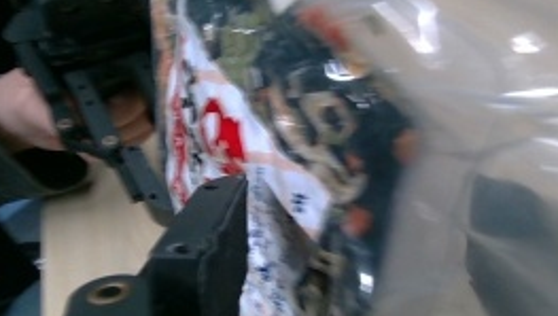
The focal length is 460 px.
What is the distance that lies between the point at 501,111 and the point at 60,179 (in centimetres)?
33.0

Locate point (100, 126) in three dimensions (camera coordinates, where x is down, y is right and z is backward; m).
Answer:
(-0.015, -0.085, -0.227)

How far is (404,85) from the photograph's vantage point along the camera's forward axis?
12.50 inches

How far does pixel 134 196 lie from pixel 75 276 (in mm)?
156

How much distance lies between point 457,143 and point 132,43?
19.1 cm

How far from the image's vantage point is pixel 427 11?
360 mm

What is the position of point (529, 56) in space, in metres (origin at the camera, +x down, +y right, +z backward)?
(-0.066, 0.163, -0.289)

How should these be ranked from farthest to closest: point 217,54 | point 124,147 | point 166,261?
1. point 124,147
2. point 217,54
3. point 166,261

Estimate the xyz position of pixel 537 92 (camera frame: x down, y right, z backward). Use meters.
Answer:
(-0.040, 0.155, -0.266)

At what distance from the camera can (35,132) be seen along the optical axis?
1.025 feet

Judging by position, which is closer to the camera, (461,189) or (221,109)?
(221,109)

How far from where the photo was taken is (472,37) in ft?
1.055

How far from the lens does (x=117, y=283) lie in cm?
6.8

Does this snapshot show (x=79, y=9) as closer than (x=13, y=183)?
Yes

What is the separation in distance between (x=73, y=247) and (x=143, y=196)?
17.9 cm

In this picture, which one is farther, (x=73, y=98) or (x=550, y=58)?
(x=550, y=58)

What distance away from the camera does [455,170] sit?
0.834 feet

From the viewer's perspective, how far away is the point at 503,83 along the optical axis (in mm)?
281

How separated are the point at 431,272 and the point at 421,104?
0.121 metres

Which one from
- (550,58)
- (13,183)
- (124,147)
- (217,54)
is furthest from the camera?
(13,183)

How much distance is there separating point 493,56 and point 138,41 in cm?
22.3

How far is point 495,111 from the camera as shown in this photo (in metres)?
0.270

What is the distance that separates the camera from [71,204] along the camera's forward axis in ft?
1.288
